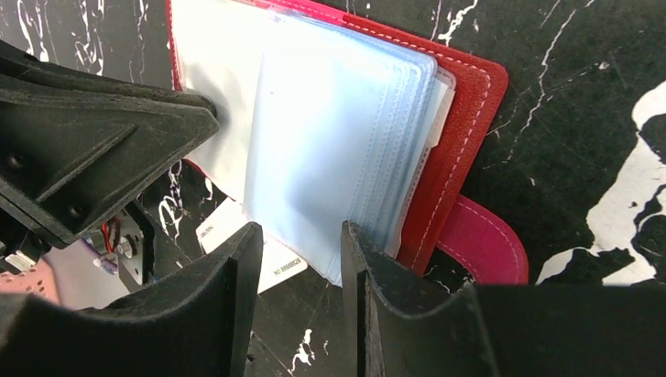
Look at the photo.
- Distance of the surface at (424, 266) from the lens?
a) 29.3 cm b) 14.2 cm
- b
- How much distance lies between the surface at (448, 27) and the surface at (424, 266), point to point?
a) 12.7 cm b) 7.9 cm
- b
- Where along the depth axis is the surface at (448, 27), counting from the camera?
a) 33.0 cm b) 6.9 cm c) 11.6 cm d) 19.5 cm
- c
